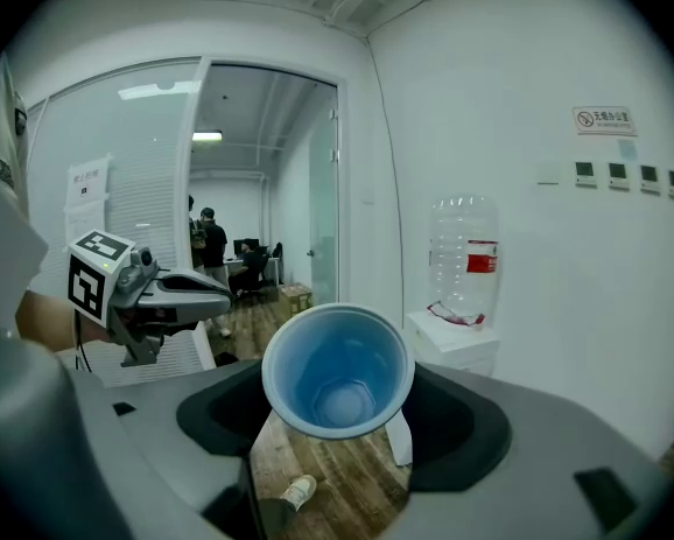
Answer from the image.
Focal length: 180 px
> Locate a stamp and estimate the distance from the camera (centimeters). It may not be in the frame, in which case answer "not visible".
not visible
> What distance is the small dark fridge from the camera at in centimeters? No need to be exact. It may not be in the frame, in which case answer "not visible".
not visible
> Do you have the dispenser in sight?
Yes.
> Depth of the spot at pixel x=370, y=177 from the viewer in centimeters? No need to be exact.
114 cm.
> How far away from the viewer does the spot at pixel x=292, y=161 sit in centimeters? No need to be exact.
265 cm.
